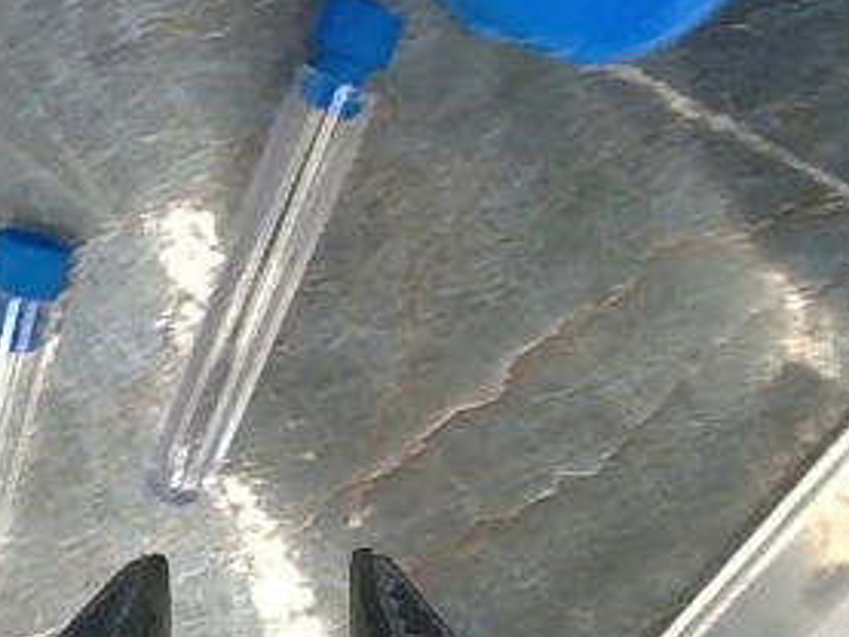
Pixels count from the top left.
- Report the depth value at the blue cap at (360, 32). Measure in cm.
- 18.1cm.
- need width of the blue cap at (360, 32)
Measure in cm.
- 1.3cm.
